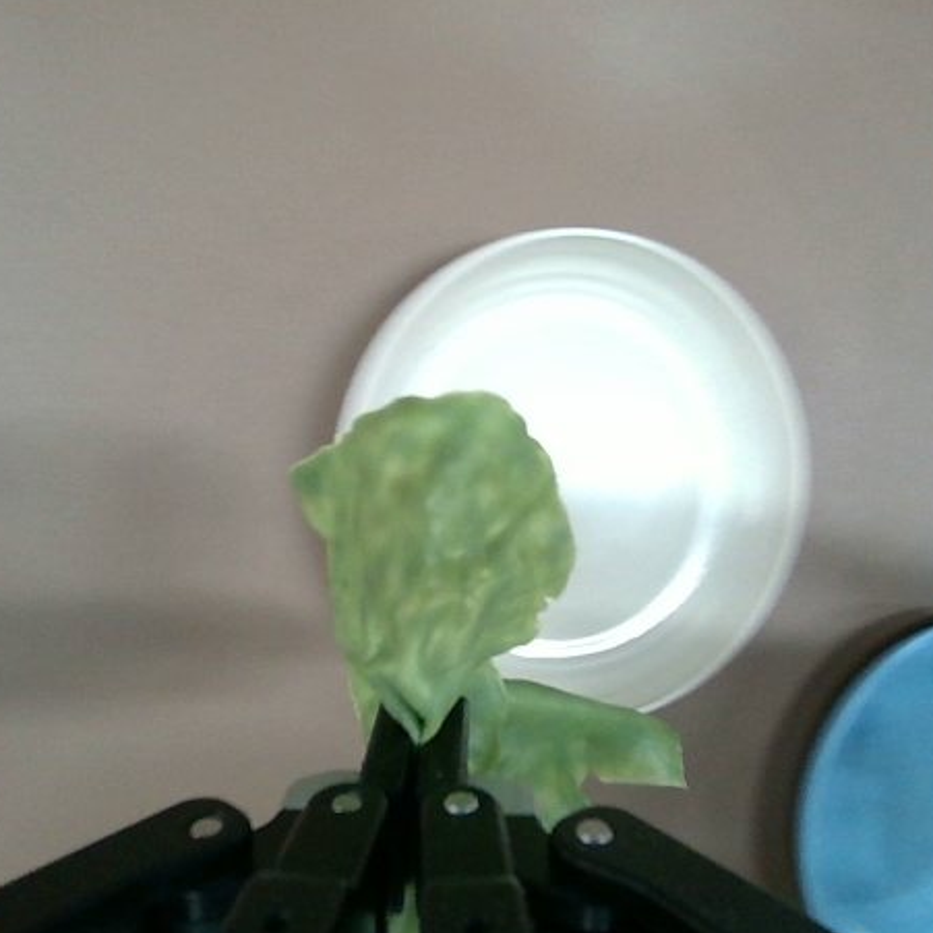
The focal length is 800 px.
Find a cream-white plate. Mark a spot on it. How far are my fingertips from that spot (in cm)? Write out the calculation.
Where the fingertips would meet: pixel (423, 767), depth ~ 16.4 cm
Cream-white plate: pixel (644, 373), depth ~ 34.0 cm
Forward = object depth - fingertip depth = 34.0 - 16.4 = 17.6 cm
Right of the fingertips ~ 8.3 cm
Down from the fingertips ~ -10.1 cm
Total distance = sqrt(forward**2 + right**2 + down**2) = sqrt(17.6**2 + 8.3**2 + (-10.1)**2) = 21.9 cm
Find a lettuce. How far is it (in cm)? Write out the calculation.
Location: (433, 505)
Edges: (350, 678), (565, 579)
Size in the image = sqrt((565 - 350)**2 + (678 - 579)**2) = 237 px
True size ~ 4.4 cm
Distance from the camera = focal length * true size / size in the image = 800 * 4.4 / 237 = 14.9 cm
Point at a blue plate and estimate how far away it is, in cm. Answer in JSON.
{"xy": [925, 760], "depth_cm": 38.5}
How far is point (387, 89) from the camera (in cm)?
31.2
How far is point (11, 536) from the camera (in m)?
0.280
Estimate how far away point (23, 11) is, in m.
0.276
